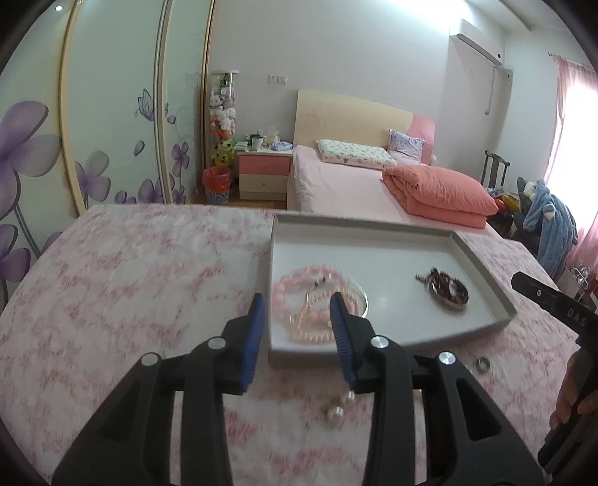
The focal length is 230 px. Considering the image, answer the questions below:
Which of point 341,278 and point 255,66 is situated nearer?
point 341,278

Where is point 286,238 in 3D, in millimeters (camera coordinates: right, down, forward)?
(-17, -7, 335)

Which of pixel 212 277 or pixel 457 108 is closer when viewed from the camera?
pixel 212 277

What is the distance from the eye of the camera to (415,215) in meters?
1.207

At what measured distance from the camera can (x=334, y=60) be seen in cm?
164.2

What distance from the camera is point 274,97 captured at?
6.064 feet

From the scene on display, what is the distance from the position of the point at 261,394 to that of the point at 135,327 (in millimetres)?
146

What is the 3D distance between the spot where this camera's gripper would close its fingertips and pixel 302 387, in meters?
0.095

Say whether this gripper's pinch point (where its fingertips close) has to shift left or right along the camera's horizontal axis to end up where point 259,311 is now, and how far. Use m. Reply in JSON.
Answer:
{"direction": "left", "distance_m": 0.018}

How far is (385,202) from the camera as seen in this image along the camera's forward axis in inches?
50.74

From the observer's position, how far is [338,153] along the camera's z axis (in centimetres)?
173.2

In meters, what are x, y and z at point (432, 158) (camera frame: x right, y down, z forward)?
(1.498, -0.950, 2.124)

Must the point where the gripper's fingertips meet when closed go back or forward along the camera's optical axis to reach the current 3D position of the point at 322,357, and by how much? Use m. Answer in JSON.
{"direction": "forward", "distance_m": 0.038}

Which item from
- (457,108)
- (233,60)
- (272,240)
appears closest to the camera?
(272,240)

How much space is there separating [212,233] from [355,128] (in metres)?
2.110

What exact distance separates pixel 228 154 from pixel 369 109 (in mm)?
1430

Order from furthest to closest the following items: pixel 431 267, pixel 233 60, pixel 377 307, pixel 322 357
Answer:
pixel 233 60, pixel 431 267, pixel 377 307, pixel 322 357

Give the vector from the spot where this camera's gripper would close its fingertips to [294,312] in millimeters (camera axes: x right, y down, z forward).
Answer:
(-4, 36, 100)

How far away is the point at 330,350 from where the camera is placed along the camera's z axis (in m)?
0.165

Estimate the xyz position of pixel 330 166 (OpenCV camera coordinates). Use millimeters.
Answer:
(247, -599, 1694)

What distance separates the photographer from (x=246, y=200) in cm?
206.1

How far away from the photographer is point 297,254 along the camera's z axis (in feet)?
1.021

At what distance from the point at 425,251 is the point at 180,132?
5.987 feet

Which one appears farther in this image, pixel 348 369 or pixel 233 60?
pixel 233 60

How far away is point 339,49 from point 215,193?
5.983 ft

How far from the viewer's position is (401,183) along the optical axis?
1.362 m

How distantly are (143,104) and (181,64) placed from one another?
1.928ft
